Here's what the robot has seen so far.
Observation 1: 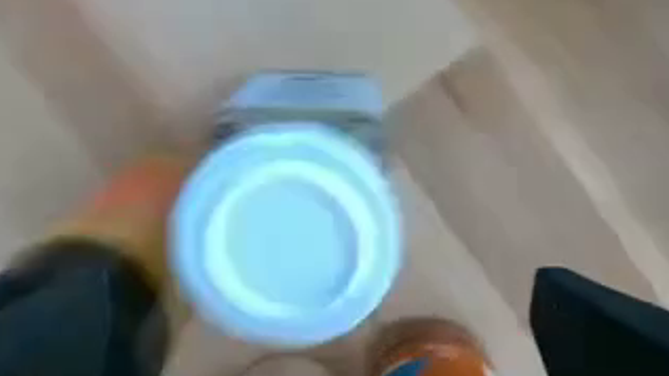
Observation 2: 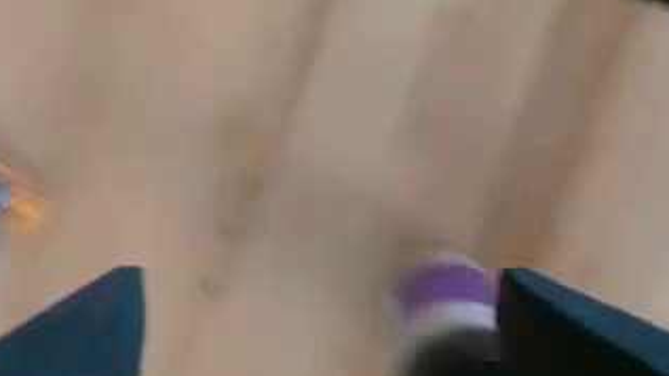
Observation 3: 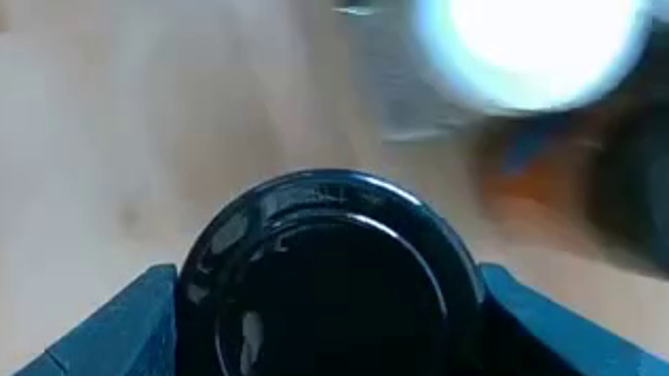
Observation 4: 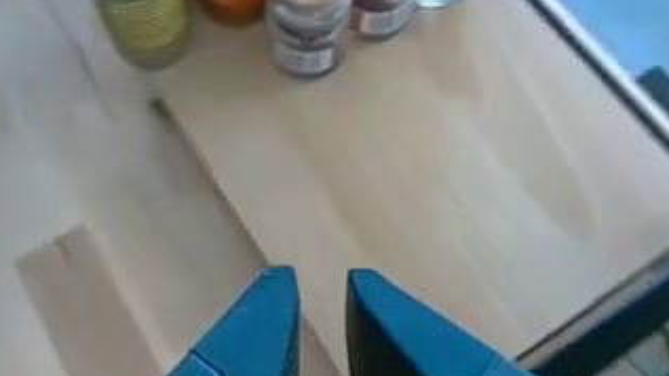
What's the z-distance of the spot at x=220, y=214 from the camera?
I'd estimate 0.379 m.

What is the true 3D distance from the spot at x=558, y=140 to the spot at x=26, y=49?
Best guess: 0.314 m.

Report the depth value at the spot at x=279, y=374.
I'd estimate 0.071 m.

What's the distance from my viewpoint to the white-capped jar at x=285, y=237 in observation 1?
Looks like 0.132 m.

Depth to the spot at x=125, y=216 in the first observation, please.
About 0.169 m from the camera.

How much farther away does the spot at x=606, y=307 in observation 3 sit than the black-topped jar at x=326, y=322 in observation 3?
Close to 0.170 m.

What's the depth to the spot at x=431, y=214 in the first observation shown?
Its depth is about 0.243 m.

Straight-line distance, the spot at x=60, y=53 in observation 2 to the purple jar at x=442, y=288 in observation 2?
About 0.177 m.

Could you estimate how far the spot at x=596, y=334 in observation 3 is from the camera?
0.083 m.

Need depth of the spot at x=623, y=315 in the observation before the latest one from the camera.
It's about 0.266 m away.

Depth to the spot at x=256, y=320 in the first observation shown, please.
0.136 m or so.

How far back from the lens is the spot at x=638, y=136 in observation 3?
Roughly 0.163 m from the viewpoint.

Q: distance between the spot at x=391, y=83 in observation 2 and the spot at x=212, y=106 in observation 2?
Somewhere around 0.071 m.

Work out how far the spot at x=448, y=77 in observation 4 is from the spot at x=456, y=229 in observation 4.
About 0.083 m apart.

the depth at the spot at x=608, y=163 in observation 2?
The camera is 0.269 m from the spot at x=608, y=163 in observation 2.

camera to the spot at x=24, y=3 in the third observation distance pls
0.276 m.

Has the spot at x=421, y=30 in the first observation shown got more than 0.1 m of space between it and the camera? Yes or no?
Yes

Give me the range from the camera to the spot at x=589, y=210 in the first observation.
Close to 0.241 m.

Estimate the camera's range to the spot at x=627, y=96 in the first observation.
That's 0.230 m.

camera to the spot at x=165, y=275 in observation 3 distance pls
Roughly 0.099 m.

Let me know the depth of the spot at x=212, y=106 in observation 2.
Roughly 0.272 m.

